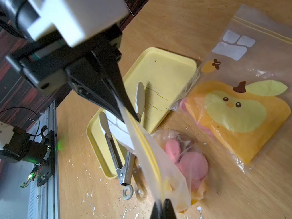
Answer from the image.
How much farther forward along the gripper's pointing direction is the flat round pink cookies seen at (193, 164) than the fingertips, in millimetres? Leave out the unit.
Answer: 115
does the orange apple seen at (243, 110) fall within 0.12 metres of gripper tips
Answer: no
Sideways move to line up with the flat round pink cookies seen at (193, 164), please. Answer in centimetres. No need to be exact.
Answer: 5 to the right
